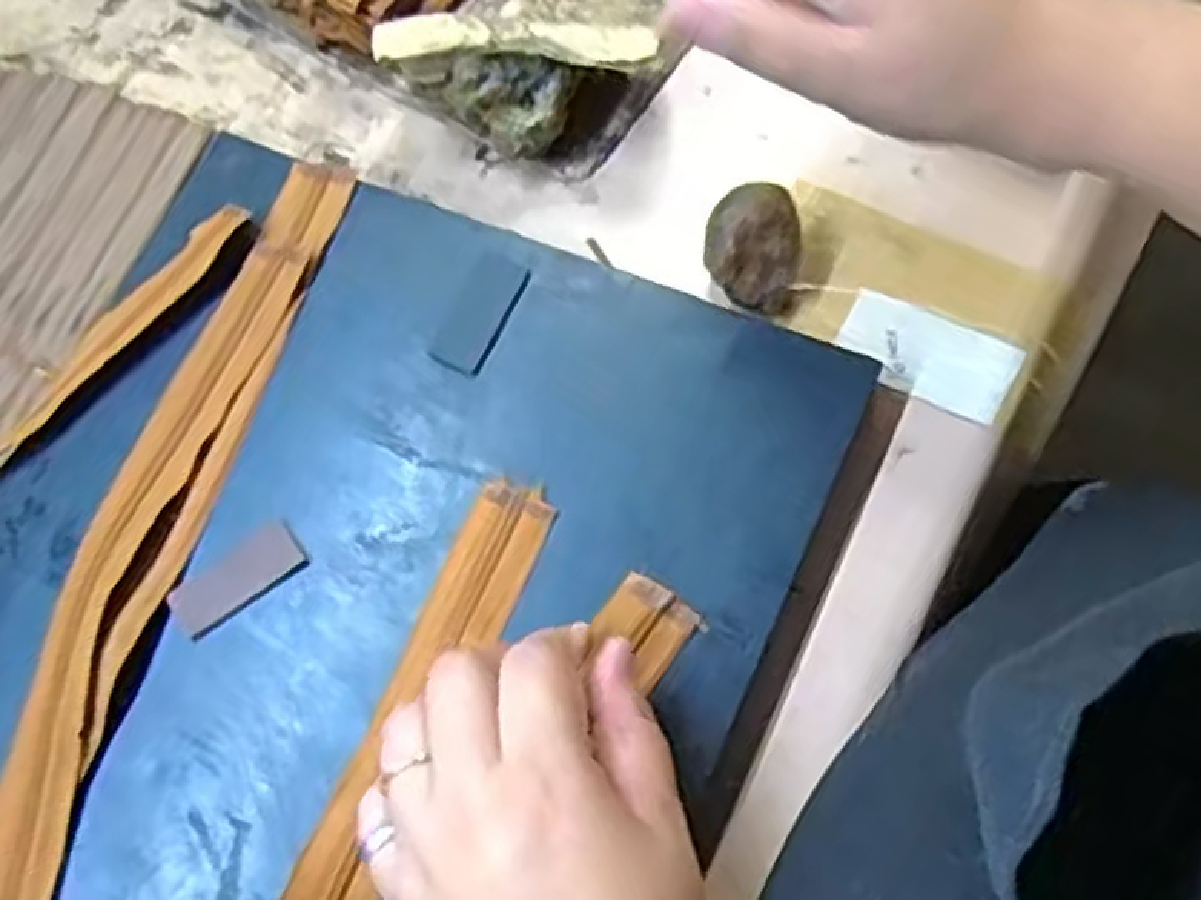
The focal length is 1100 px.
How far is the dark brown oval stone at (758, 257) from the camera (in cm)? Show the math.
Edge pixels: (754, 181), (754, 313)
Physical span ≈ 5.2 cm
Span in pixels = 313 − 181 = 132 px
Depth = focal length × physical span ÷ span in pixels = 1100 × 5.2 ÷ 132 = 43.3 cm
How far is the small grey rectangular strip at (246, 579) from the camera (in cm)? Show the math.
Edge pixels: (173, 619), (296, 536)
Physical span ≈ 5.4 cm
Span in pixels = √((296 − 173)² + (619 − 536)²) = 148 px
Depth = focal length × physical span ÷ span in pixels = 1100 × 5.4 ÷ 148 = 40.1 cm
